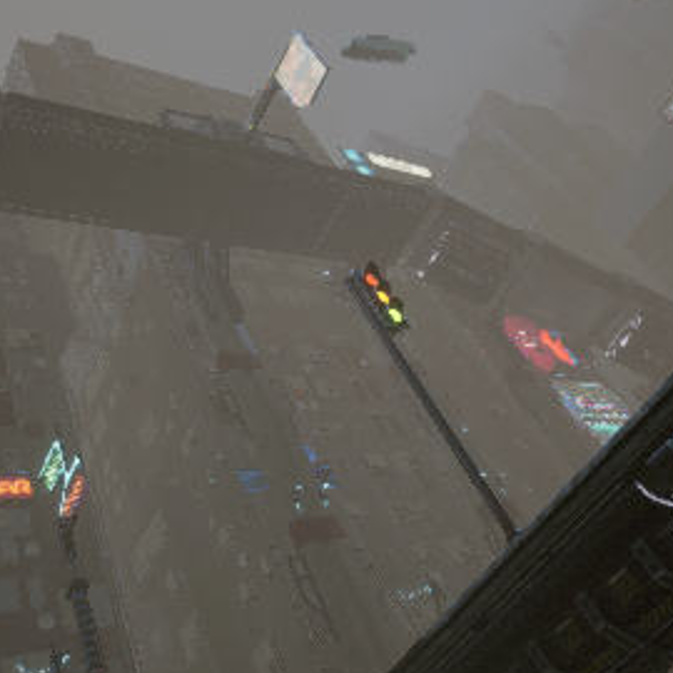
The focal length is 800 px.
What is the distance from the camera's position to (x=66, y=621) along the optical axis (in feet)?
103

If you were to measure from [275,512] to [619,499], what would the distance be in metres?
28.1

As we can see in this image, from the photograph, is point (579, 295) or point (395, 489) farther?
point (579, 295)

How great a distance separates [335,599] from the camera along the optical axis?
2946 cm

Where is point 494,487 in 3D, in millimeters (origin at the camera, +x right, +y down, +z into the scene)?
(7500, 6999, 39188)

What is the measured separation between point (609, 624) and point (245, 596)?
27917mm

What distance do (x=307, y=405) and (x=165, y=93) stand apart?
128 ft

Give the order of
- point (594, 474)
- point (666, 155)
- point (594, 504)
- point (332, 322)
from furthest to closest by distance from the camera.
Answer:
1. point (666, 155)
2. point (332, 322)
3. point (594, 504)
4. point (594, 474)

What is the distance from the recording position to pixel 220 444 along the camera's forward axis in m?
40.6

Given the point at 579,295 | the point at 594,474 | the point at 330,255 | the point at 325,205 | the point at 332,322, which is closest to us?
the point at 594,474

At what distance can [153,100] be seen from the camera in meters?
69.6

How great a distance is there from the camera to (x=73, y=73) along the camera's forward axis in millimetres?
62793

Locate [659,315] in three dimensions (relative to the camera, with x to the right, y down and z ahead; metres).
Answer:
(20.81, -1.63, 52.46)

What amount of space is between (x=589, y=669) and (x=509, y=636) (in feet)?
4.26

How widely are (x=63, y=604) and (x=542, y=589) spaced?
80.1 ft

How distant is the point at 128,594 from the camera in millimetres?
46983

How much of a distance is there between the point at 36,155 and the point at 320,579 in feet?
68.4

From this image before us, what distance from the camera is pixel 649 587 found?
12223 mm

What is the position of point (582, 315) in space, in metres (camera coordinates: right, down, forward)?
(15.67, -1.60, 51.81)

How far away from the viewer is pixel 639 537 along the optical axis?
40.2 feet

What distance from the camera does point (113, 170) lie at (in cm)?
3534

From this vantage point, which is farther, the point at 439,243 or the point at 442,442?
the point at 439,243

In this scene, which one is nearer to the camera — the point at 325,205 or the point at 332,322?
the point at 325,205
